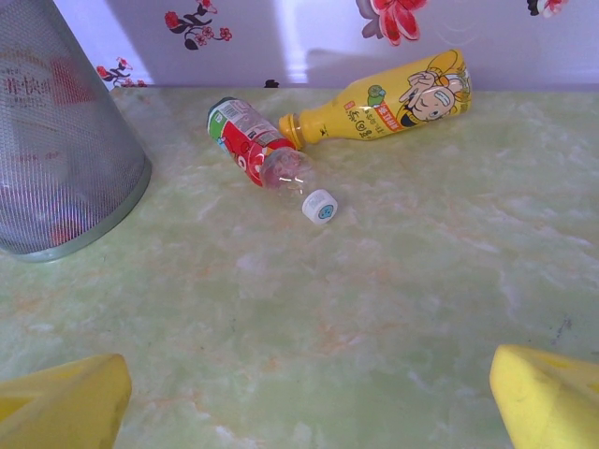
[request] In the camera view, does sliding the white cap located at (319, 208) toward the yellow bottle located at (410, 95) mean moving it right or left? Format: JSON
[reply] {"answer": "right"}
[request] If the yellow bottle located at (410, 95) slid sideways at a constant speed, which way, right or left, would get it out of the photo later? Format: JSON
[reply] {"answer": "left"}
